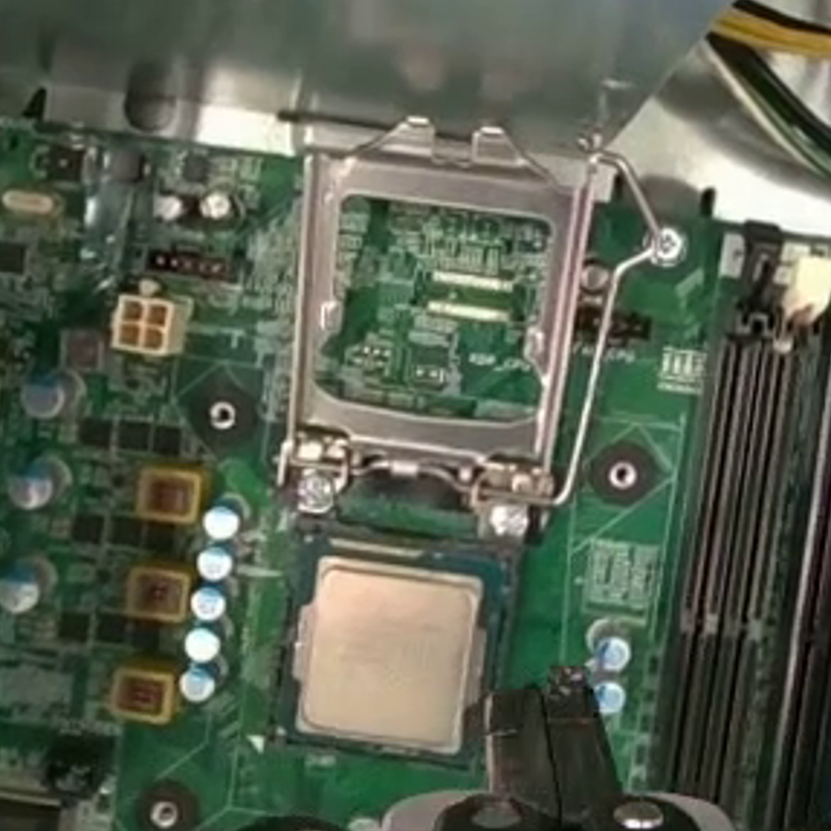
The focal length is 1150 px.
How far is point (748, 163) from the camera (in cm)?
22.4
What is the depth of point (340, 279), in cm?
21.5
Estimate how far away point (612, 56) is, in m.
0.132
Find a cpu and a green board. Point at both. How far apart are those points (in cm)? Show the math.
Cpu: at (392, 650), depth ≈ 20.9 cm
Green board: at (652, 447), depth ≈ 21.5 cm
Difference across the image ≈ 6.0 cm
Depth difference = 21.5 − 20.9 = 0.6 cm
Distance = √(difference across the image² + depth difference²) = √(6.0² + 0.6²) = 6.0 cm
